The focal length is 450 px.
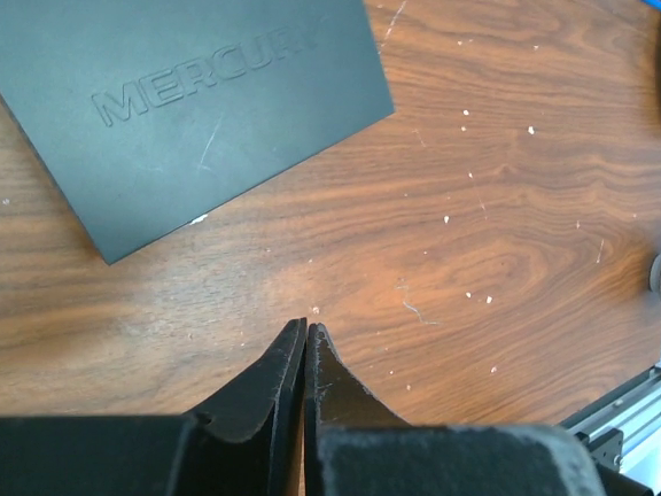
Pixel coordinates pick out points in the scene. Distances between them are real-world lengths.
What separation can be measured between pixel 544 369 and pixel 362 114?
32.7 centimetres

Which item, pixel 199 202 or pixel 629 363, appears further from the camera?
pixel 629 363

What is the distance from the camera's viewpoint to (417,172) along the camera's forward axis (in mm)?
286

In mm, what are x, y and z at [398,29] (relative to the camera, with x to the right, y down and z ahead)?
(40, -128, 262)

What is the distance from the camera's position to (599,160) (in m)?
0.426

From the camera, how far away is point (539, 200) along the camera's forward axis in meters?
0.374

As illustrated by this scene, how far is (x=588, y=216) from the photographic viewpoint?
42.7 cm

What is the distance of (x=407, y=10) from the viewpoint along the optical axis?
26.4 cm

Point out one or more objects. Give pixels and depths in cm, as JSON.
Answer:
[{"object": "flat black switch box", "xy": [176, 92], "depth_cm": 17.1}]

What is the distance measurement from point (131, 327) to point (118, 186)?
68 millimetres

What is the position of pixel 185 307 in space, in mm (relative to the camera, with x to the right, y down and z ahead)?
(-68, 28, 210)

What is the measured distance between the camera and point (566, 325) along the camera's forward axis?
43.3 cm

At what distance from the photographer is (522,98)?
0.341m

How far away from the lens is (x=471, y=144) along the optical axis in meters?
0.312

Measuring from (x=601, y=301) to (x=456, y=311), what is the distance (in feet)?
0.807

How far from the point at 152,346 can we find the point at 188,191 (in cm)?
7.6

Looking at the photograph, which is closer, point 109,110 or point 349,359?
point 109,110

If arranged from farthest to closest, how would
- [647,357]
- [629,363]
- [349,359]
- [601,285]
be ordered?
[647,357]
[629,363]
[601,285]
[349,359]
